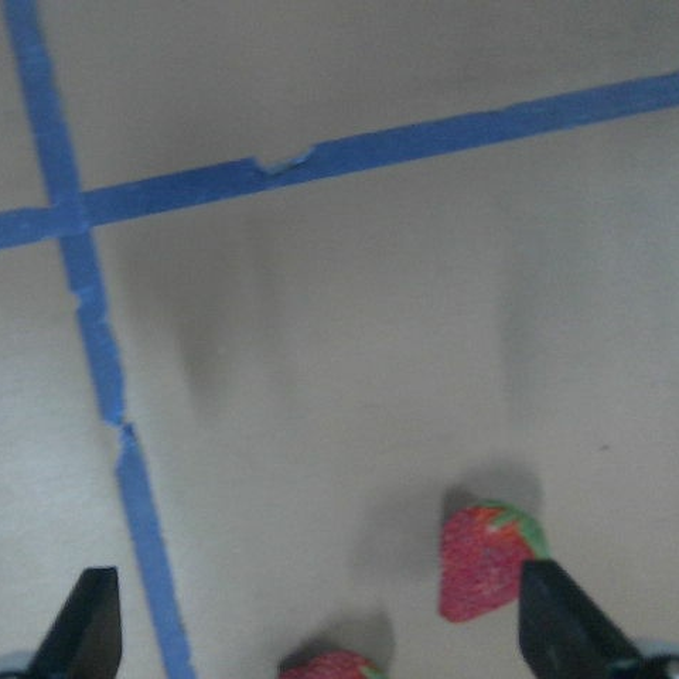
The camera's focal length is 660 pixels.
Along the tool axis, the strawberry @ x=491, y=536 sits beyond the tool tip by 3.4 centimeters.
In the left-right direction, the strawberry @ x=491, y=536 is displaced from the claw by 5.5 centimeters right.
